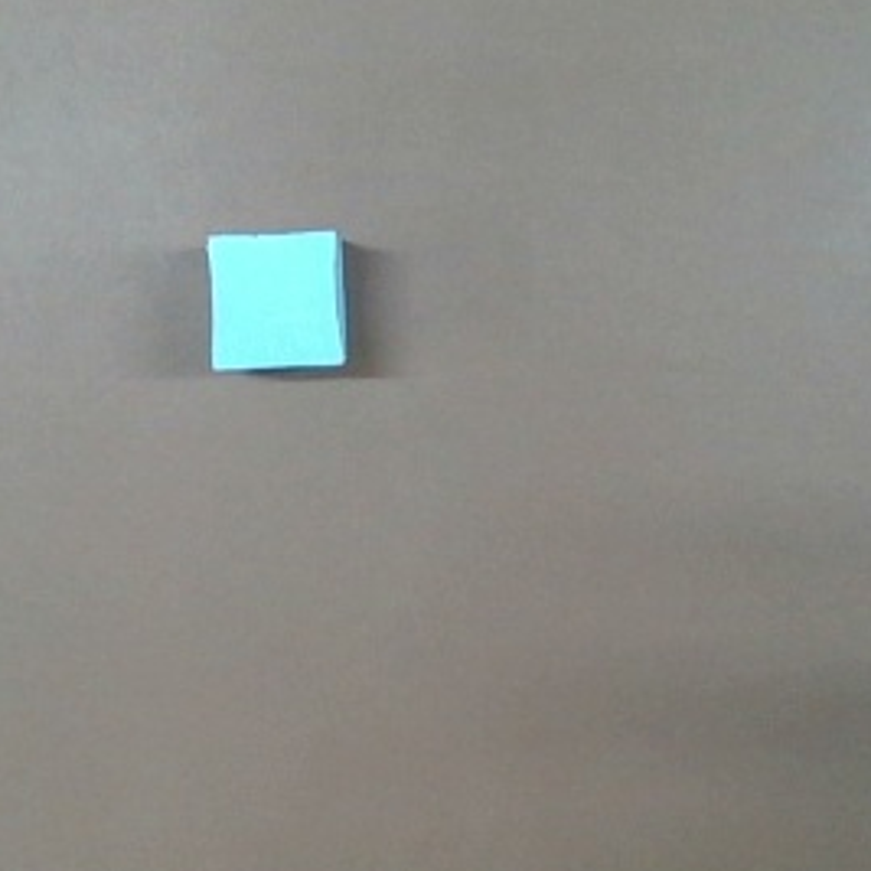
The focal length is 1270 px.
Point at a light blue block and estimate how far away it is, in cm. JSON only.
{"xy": [275, 282], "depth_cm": 57.9}
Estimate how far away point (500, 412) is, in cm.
63.9
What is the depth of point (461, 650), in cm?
65.9
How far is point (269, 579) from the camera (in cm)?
65.4
